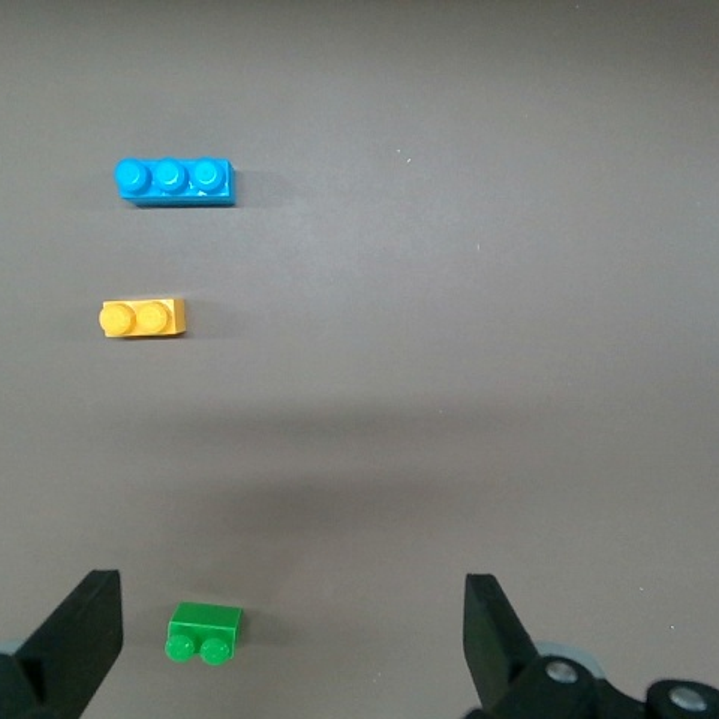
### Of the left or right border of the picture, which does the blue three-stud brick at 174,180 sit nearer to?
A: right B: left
B

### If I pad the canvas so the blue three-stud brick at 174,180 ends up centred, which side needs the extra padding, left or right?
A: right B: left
B

